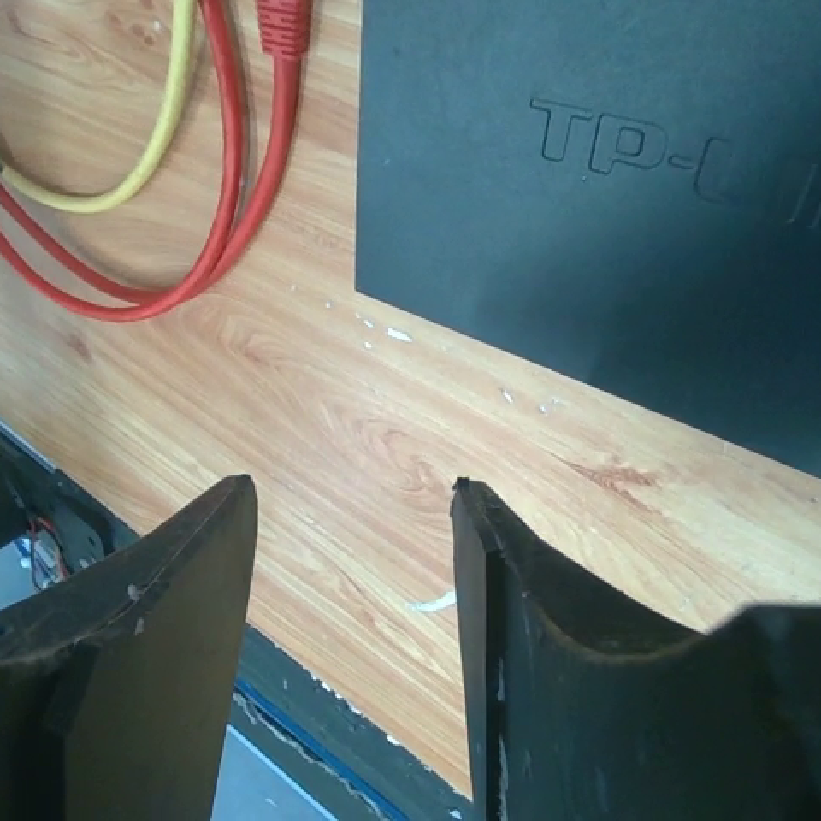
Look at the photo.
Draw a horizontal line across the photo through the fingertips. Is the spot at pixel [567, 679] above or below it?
below
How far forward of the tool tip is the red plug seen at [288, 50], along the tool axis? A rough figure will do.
11 centimetres
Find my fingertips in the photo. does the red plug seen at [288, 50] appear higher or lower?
higher
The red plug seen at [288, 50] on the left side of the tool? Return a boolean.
true
